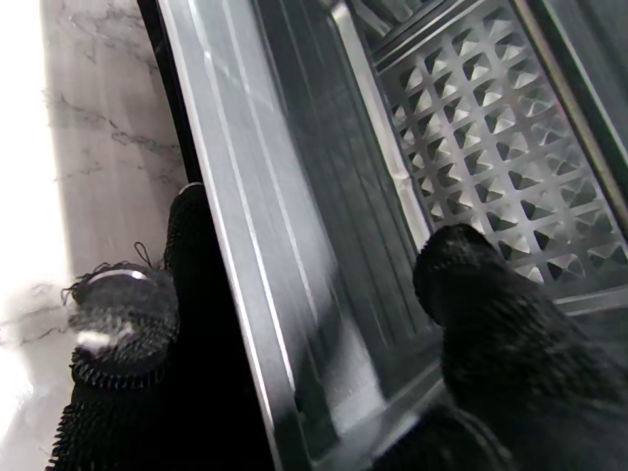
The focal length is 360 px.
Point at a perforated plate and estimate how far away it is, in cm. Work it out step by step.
Position in the image: (498, 167)
Endpoints: (433, 34), (558, 298)
Size in pixels = sqrt((558 - 433)^2 + (298 - 34)^2) = 292 px
Physical size ≈ 20.1 cm
Depth = focal length * physical size / size in pixels = 360 * 20.1 / 292 = 24.8 cm
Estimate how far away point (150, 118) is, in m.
0.185
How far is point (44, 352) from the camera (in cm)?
12.1
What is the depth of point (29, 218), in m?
0.132
